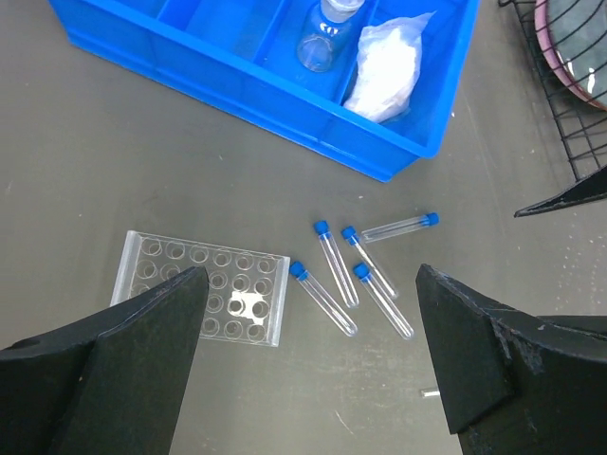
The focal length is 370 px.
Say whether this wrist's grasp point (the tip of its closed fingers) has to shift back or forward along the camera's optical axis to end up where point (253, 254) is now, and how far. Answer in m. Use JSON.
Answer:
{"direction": "forward", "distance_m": 0.193}

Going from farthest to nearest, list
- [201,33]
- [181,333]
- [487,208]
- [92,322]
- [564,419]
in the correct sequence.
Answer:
[487,208] → [201,33] → [181,333] → [92,322] → [564,419]

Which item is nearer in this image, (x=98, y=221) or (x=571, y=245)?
(x=98, y=221)

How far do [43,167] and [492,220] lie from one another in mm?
449

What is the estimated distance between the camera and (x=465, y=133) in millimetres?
428

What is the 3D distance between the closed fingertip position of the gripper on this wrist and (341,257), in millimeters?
217

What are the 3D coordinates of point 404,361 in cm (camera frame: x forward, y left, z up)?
(36.0, -9.4, -13.0)

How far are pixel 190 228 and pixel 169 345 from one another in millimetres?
235

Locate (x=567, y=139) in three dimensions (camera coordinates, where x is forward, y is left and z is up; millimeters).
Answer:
(463, -328, 112)

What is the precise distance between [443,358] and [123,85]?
0.359 meters

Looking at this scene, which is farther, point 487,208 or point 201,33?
point 487,208

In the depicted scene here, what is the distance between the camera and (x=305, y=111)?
0.319 m

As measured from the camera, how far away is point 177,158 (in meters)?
0.344

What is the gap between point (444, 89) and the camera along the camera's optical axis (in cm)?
32.9

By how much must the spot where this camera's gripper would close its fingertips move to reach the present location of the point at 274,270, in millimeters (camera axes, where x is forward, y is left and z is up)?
(195, 32, -20)

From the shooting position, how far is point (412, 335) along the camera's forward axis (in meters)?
0.366

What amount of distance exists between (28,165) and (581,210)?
590 mm

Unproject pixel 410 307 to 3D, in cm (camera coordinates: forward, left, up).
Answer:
(37.2, -10.2, -8.0)

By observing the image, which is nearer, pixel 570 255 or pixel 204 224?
pixel 204 224

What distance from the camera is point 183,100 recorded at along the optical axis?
0.356 meters

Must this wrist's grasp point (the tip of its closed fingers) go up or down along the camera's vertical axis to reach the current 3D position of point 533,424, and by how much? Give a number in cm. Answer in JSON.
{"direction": "down", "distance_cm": 1.9}

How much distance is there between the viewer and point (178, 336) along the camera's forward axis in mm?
120

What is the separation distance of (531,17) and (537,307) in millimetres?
378

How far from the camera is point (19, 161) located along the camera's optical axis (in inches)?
12.27

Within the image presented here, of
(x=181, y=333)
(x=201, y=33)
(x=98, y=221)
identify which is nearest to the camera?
(x=181, y=333)

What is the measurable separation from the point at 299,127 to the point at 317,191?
2.56 inches

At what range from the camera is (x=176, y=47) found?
293 millimetres
